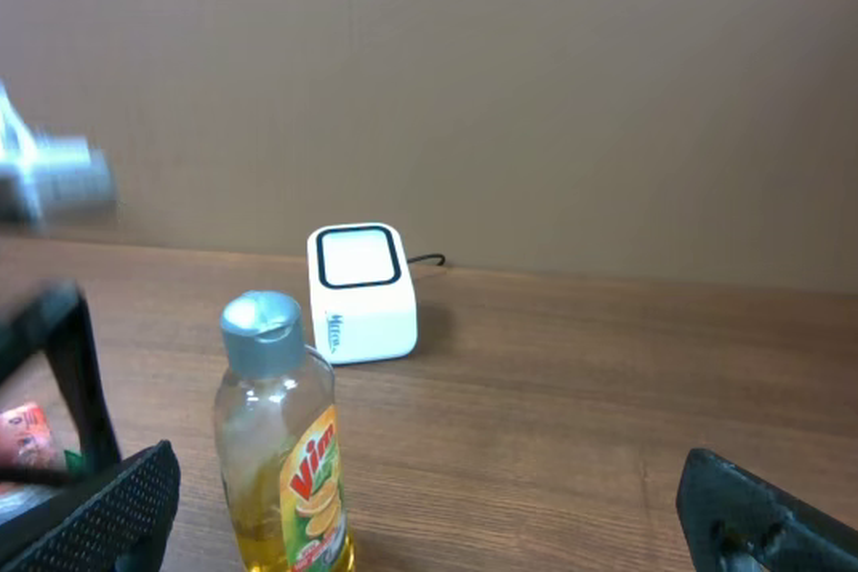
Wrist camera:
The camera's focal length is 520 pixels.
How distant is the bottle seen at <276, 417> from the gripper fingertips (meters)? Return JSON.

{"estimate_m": 0.129}

